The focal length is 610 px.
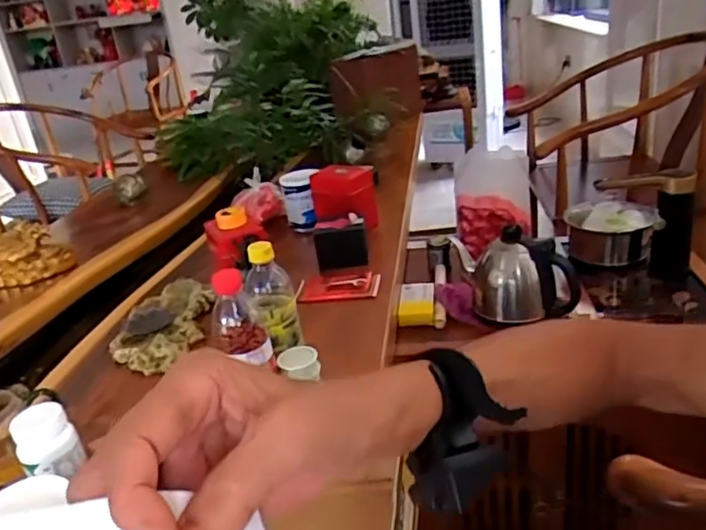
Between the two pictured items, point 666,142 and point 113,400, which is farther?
point 666,142

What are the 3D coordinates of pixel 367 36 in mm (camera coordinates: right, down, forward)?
(59, -944, 2507)

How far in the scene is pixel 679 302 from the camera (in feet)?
3.403

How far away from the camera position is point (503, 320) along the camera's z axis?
100.6 centimetres

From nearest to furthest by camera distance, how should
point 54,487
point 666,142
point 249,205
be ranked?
point 54,487 < point 249,205 < point 666,142

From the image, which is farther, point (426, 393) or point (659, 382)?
point (659, 382)

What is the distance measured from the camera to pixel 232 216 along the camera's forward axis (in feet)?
3.578

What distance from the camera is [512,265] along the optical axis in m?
1.018

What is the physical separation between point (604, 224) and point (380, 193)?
0.554 meters

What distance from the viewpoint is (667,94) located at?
1.639 metres

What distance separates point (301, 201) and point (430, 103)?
159.6 cm

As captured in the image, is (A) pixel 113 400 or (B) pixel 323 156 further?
(B) pixel 323 156

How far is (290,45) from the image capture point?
7.226 ft

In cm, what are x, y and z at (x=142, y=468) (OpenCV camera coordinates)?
(-7.8, 7.5, 23.0)

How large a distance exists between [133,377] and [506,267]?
2.039 feet

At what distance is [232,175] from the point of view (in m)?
1.989

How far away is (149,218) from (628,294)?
124.5cm

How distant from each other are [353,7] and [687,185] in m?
1.929

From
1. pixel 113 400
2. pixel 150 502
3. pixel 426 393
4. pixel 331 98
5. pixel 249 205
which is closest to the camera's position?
pixel 150 502

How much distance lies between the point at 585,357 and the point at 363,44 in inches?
90.31

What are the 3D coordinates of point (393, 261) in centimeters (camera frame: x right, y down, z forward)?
(7.9, -0.8, 117.3)

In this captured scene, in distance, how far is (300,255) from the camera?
4.508ft

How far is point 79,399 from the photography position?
3.053 ft
